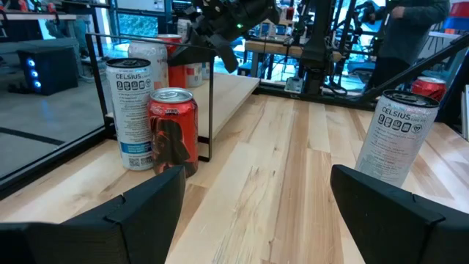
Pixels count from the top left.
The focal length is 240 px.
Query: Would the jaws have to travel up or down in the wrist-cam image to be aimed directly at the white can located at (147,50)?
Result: up
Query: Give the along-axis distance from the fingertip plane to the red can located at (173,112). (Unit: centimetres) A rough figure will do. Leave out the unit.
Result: 19
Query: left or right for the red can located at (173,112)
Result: left
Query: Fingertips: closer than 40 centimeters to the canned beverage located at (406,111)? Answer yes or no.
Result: Yes
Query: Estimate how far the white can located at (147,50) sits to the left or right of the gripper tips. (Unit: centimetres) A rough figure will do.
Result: 14 left
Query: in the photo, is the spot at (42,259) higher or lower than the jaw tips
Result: Lower
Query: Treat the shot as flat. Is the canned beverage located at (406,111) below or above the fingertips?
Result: Above
